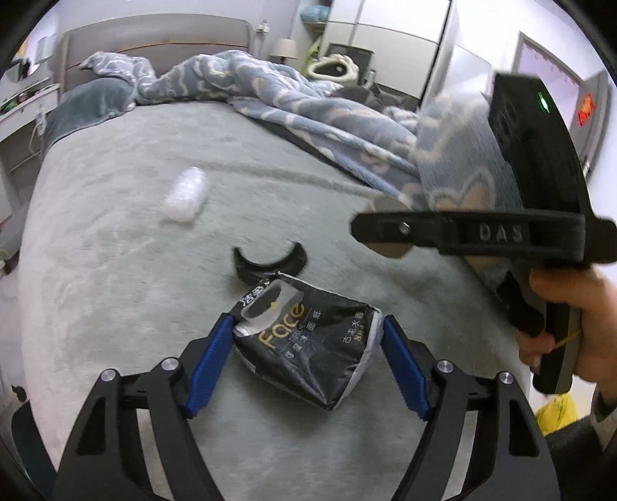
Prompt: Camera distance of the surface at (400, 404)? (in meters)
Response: about 0.113 meters

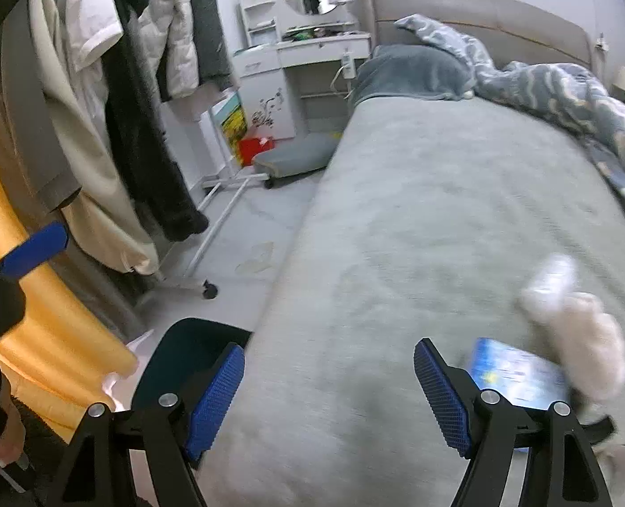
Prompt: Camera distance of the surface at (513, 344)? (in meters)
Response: about 0.144 meters

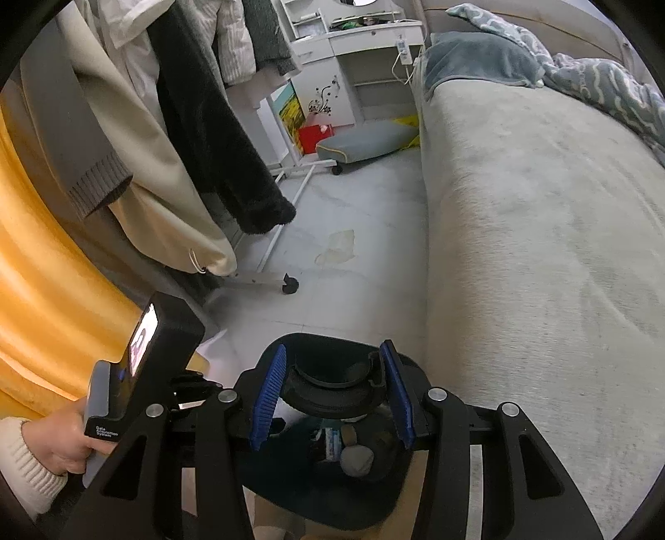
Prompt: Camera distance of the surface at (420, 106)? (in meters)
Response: about 0.799 meters

